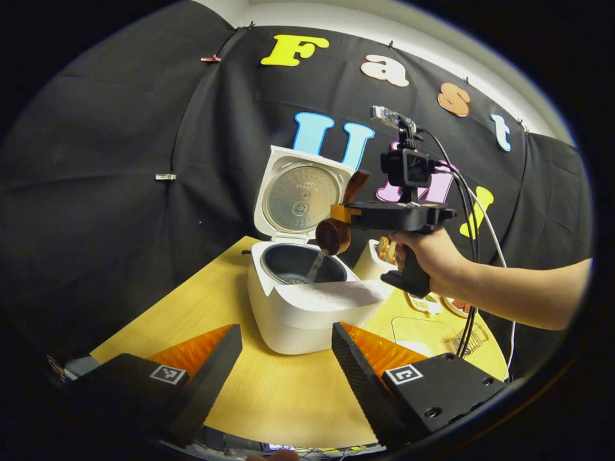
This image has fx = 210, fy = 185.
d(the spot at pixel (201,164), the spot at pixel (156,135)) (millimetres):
263
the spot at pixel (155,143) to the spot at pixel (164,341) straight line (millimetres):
787
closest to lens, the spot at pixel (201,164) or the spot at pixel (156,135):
spot at pixel (156,135)
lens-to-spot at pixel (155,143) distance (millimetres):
576
